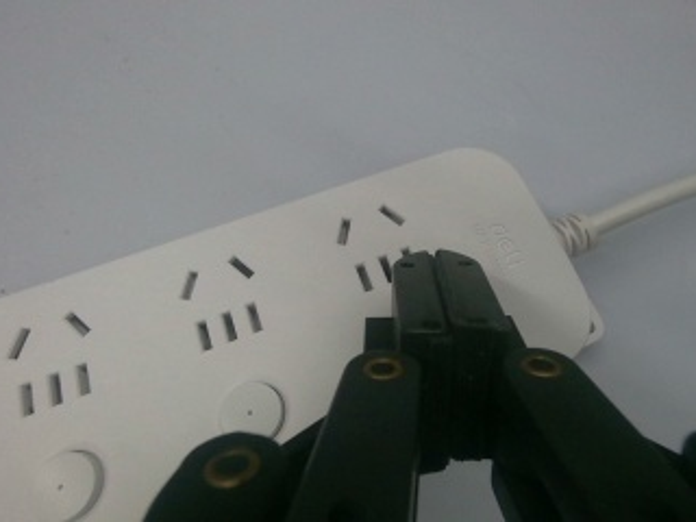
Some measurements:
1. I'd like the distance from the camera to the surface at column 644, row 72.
184 mm.
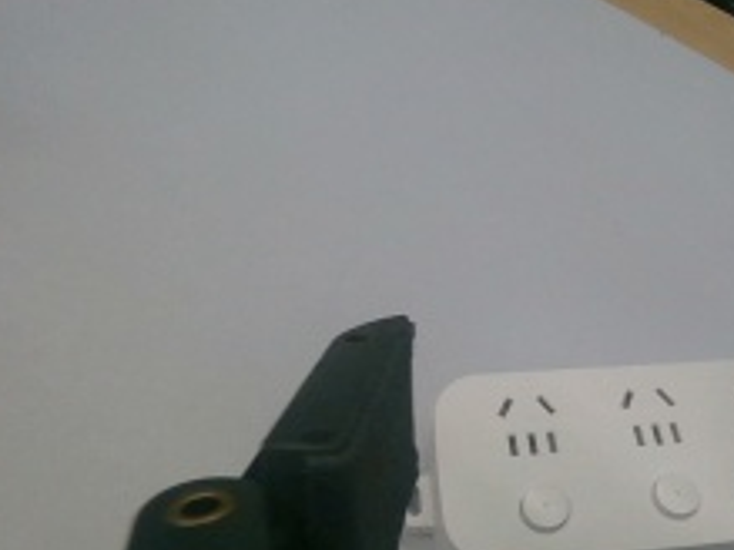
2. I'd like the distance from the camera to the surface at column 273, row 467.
74 mm.
